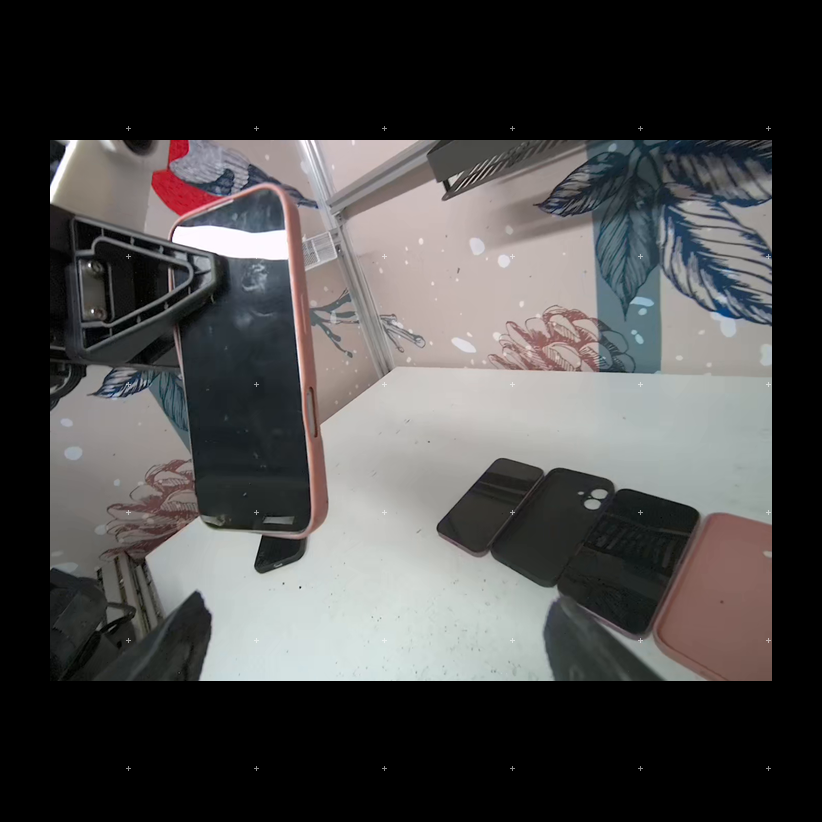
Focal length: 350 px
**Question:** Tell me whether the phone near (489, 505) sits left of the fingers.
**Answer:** no

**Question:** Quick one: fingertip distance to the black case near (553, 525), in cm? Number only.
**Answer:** 34.9

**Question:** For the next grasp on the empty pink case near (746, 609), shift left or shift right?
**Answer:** right

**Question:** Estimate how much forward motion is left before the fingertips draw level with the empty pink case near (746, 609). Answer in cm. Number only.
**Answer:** 10.9

